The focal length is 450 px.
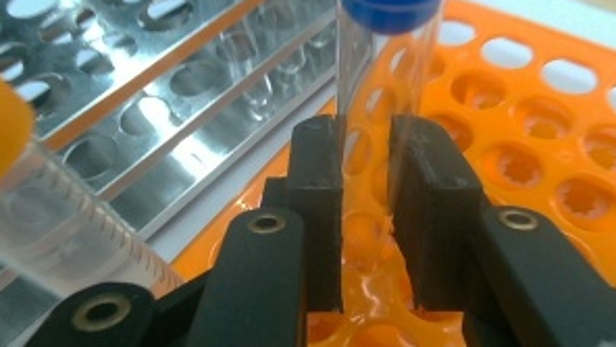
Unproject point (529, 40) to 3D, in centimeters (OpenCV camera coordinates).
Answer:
(8.1, -4.8, 15.8)

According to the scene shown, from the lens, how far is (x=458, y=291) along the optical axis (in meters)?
0.08

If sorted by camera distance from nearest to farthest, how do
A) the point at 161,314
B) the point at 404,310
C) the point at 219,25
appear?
the point at 161,314 → the point at 404,310 → the point at 219,25

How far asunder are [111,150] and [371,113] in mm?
116

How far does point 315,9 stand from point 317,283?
0.14 meters

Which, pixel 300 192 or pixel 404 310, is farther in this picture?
pixel 404 310

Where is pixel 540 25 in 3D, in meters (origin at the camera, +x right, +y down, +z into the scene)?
(0.086, -0.055, 0.161)

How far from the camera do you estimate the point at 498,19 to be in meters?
0.17

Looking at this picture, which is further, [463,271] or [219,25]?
[219,25]

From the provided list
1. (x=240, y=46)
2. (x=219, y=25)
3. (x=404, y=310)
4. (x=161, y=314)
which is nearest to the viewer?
(x=161, y=314)

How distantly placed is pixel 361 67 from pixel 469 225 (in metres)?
0.03

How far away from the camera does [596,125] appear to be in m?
0.14

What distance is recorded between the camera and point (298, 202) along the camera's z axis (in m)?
0.08

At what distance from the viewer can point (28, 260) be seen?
7.0cm

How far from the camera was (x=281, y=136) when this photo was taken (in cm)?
20.8

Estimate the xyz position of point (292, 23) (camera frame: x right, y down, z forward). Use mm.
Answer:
(-6, -61, 183)

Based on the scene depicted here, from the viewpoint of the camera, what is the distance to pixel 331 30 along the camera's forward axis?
20.0 centimetres

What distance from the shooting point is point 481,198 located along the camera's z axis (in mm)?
75

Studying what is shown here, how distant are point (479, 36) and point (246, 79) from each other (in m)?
0.09

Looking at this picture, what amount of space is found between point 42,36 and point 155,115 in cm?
4.3

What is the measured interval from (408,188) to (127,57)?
0.10 metres

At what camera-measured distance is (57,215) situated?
0.07 metres
